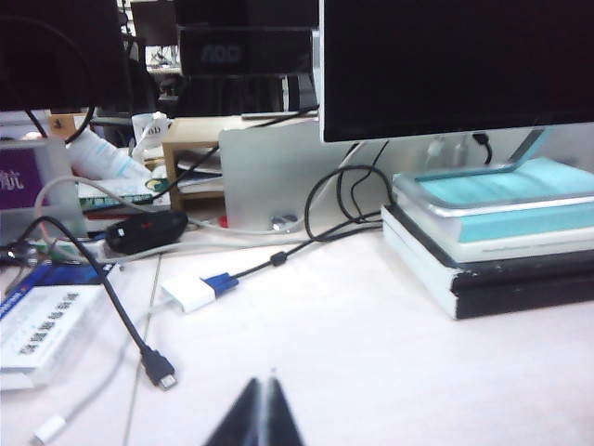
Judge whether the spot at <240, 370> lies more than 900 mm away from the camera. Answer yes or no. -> no
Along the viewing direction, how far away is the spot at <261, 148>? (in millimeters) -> 598 mm
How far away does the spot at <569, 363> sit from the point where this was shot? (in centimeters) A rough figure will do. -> 39 cm
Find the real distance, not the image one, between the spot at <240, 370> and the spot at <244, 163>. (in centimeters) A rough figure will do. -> 31 cm
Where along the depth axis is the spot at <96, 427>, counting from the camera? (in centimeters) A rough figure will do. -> 34 cm
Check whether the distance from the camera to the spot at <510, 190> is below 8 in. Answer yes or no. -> no
